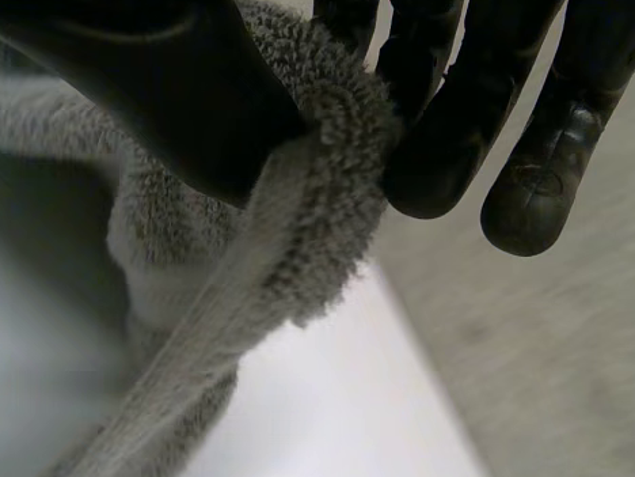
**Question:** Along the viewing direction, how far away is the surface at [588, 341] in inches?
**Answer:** 21.4

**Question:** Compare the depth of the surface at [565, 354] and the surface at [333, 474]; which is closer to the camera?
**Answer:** surface at [333, 474]

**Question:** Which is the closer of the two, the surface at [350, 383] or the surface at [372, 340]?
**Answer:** surface at [350, 383]

